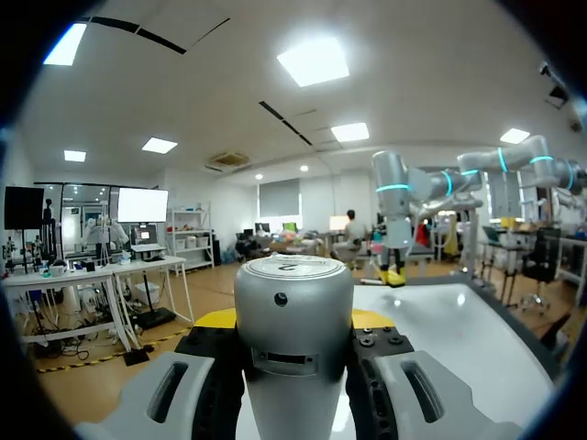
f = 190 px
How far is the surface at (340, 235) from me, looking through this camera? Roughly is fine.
4.9 m.
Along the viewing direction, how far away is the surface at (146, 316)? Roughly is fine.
1.5 m.
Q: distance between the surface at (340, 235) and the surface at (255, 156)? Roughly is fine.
2.8 m.
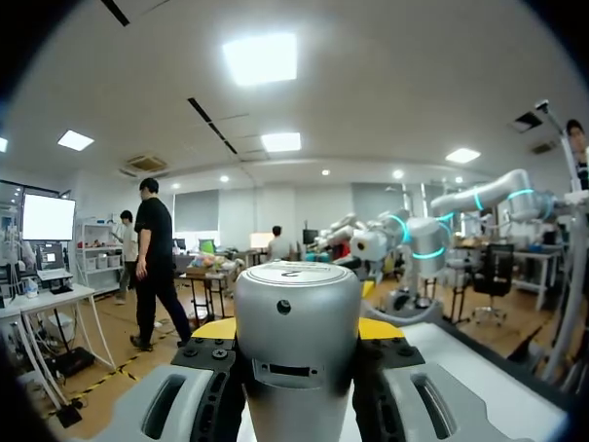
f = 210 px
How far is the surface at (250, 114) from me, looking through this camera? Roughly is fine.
2.3 m.
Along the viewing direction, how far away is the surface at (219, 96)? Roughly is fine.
1.9 m.
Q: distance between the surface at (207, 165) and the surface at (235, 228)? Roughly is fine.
1.7 m.
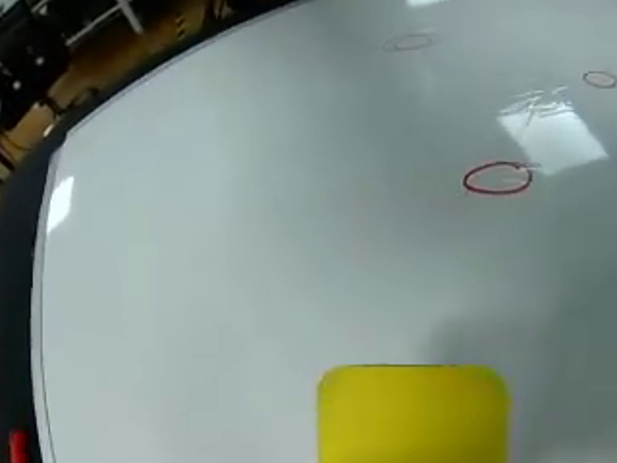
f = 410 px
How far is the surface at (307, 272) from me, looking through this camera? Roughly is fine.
0.2 m.
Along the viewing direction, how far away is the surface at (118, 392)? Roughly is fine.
0.2 m.
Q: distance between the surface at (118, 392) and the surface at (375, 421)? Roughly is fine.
0.2 m.
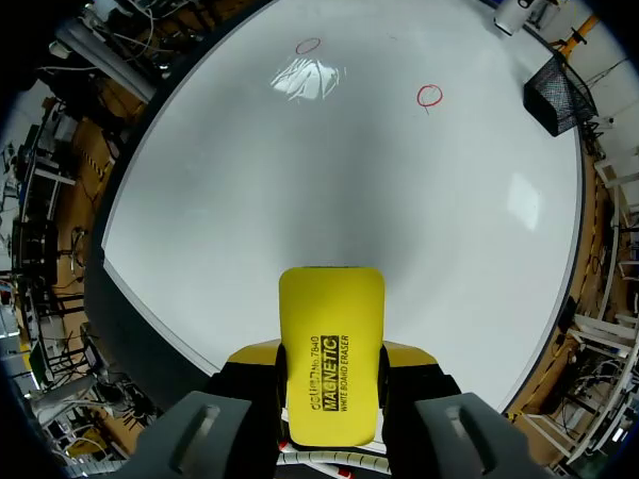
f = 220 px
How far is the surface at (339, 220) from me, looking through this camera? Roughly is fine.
0.2 m.
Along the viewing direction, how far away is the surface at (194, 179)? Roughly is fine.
0.2 m.
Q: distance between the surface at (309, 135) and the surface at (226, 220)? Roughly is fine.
0.1 m.
